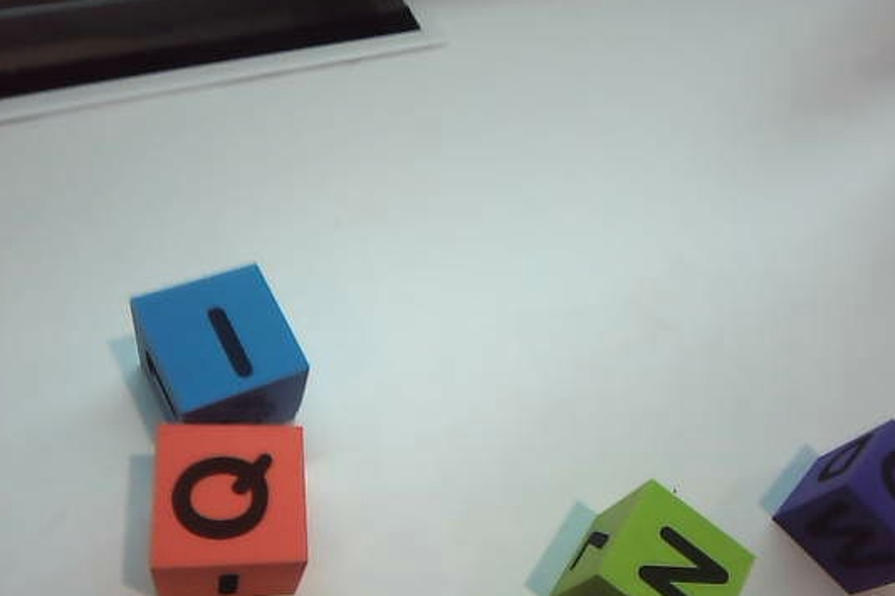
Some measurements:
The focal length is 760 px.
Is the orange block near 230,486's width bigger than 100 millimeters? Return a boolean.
false
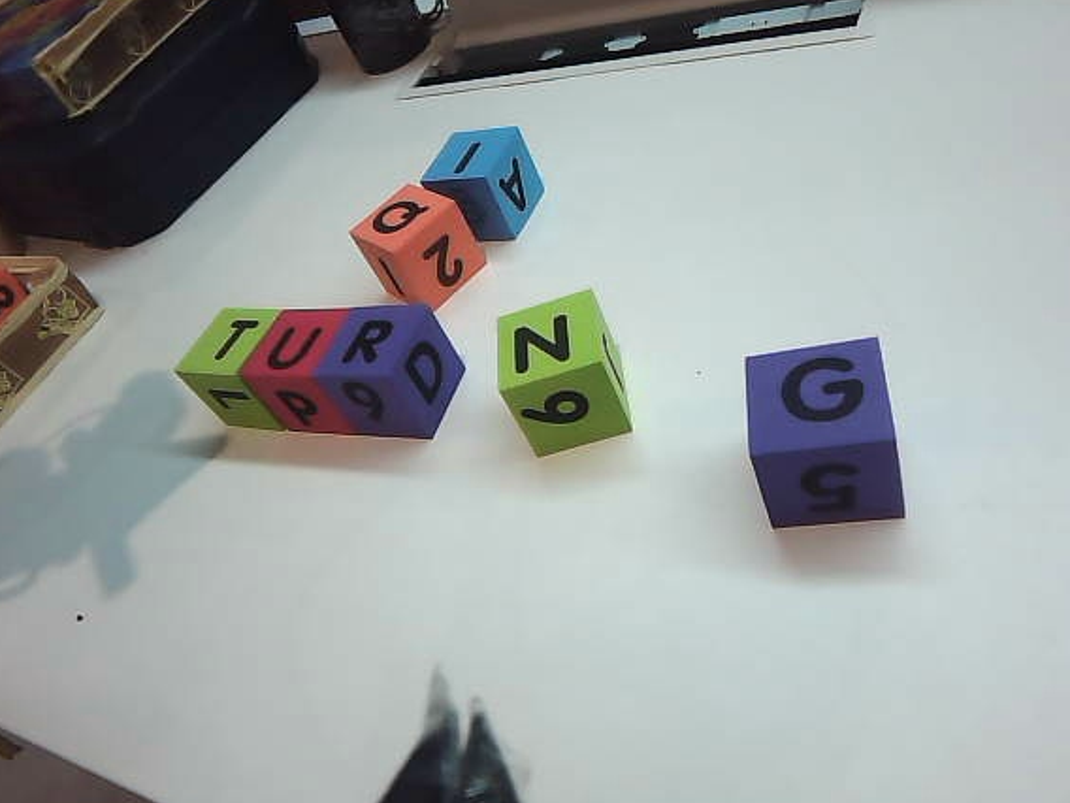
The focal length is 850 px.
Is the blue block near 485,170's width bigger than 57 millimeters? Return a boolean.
true
